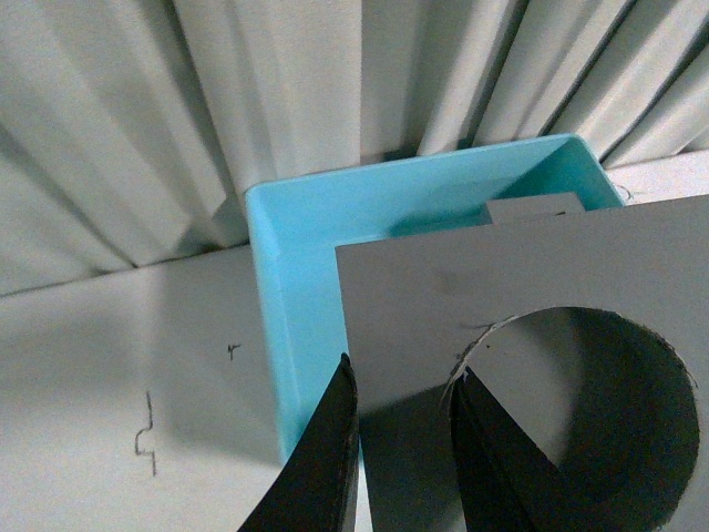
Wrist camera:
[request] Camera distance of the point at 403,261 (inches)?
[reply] approximately 3.9 inches
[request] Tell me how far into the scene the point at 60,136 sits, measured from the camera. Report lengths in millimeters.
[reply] approximately 270 millimeters
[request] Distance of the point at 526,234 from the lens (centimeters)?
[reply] approximately 9.8 centimeters
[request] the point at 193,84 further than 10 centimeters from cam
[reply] yep
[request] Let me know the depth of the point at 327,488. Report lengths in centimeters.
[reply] approximately 6.4 centimeters
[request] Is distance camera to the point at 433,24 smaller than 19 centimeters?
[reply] nope
